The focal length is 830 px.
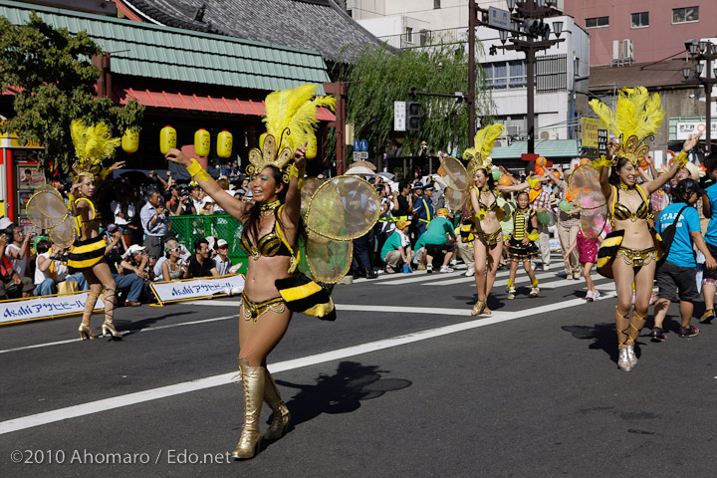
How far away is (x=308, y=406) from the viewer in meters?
6.51

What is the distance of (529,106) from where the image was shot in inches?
1202

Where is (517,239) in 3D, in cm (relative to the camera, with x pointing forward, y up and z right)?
(1364, -1, 261)

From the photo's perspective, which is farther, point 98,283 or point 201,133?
point 201,133

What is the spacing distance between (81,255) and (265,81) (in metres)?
19.2

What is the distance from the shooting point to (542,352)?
8.56 m

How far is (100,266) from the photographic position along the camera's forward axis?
9.93 metres

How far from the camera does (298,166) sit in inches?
219

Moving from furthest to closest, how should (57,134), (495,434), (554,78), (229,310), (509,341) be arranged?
(554,78) → (57,134) → (229,310) → (509,341) → (495,434)

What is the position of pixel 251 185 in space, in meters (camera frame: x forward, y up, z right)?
(5.71, 0.37, -0.73)

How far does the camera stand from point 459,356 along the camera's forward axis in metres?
8.40

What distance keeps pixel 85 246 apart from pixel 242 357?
5123mm

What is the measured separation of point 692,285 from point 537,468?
5.27m

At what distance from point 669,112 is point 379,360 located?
54697mm

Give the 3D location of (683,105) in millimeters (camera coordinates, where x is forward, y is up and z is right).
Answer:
(57062, 9191, 22310)

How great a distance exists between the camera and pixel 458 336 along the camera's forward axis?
9586mm

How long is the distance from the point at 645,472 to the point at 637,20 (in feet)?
219

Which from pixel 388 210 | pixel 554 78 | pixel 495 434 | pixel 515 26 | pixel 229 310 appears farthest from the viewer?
pixel 554 78

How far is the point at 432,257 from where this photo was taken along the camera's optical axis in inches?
761

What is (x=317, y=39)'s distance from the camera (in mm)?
36406

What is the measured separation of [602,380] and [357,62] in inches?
1193

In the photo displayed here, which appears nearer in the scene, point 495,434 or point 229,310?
point 495,434

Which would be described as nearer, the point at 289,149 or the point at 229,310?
the point at 289,149
